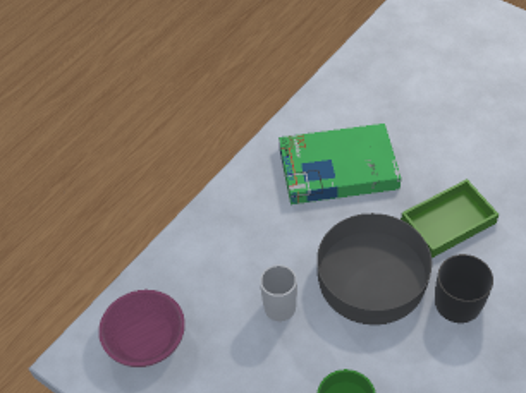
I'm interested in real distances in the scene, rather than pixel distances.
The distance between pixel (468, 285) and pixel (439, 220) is 10cm.
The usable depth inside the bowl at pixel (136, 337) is 2cm.
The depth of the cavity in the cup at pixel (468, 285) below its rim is 5cm.
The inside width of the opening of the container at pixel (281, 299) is 4cm.
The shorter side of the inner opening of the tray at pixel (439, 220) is 6cm.
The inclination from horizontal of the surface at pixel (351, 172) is 0 degrees.
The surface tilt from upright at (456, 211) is 90 degrees.
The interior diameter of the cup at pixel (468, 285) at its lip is 6cm.
